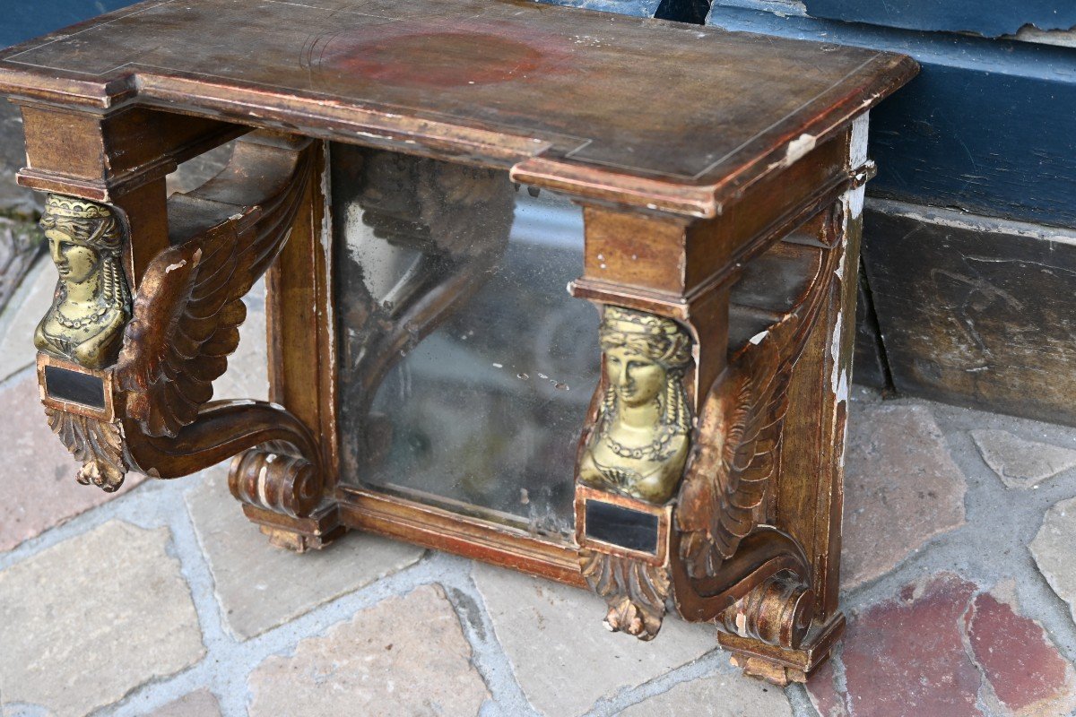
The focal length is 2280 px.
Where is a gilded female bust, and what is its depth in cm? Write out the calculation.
Location: (639, 408)
Edges: (635, 496), (646, 313)
Size in the image = √((646 − 635)² + (496 − 313)²) = 183 px
Real size ≈ 13.0 cm
Distance from the camera = focal length × real size / size in the image = 2280 × 13.0 / 183 = 162.0 cm
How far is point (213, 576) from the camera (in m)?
2.12
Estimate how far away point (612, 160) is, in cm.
155.5
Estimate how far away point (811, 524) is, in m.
1.89
